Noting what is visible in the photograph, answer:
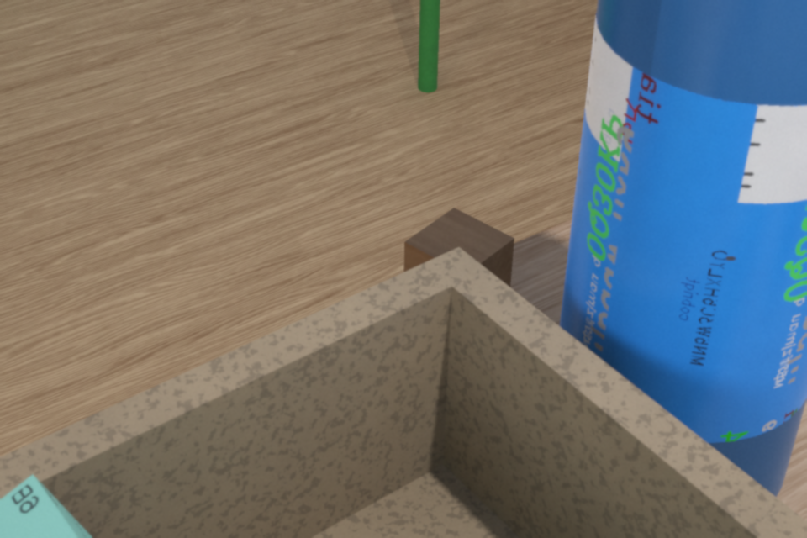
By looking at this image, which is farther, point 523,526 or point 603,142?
point 523,526

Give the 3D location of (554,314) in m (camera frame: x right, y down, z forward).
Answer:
(0.054, 0.016, 0.477)

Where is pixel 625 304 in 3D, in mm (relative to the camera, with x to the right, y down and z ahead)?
(59, 10, 355)

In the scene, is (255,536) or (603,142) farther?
(255,536)

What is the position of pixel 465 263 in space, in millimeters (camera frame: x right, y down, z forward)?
(18, -2, 378)

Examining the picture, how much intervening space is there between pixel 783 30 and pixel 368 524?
0.190 m

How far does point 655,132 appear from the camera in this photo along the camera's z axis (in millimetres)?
320

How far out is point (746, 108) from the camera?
0.305 meters

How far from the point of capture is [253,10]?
2075mm

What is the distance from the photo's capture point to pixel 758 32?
293 millimetres

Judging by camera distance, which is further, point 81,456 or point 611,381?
point 611,381

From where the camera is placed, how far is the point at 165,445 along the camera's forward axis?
331 millimetres

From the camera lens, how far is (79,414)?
4.515 ft

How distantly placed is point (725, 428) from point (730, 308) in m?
0.044

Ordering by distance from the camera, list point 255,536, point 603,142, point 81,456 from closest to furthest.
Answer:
point 81,456 → point 603,142 → point 255,536

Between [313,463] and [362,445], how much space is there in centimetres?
1.7

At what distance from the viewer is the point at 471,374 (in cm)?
38.0

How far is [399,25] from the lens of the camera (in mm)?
2044

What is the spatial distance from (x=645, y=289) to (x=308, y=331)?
89 mm

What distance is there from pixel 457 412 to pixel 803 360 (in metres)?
0.100

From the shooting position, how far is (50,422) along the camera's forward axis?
1366mm

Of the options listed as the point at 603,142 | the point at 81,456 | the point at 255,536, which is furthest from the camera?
the point at 255,536

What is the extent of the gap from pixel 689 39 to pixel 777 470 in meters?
0.154
